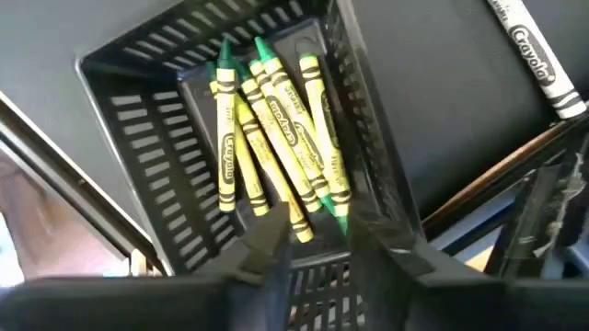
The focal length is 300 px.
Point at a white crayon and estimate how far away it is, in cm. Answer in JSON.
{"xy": [559, 95], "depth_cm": 12.3}
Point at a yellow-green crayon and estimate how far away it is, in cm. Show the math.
Location: (225, 72)
Opposite edges: (226, 39), (226, 211)
Size in the image = 211 - 39 = 172 px
True size ~ 8.8 cm
Depth = focal length * true size / size in the image = 300 * 8.8 / 172 = 15.3 cm
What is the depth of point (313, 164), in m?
0.153
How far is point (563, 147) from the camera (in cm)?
12.4
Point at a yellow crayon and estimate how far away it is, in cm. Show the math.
Location: (329, 151)
Opposite edges: (306, 54), (345, 215)
Size in the image = sqrt((345 - 306)**2 + (215 - 54)**2) = 166 px
True size ~ 8.1 cm
Depth = focal length * true size / size in the image = 300 * 8.1 / 166 = 14.6 cm
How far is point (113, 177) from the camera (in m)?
0.200
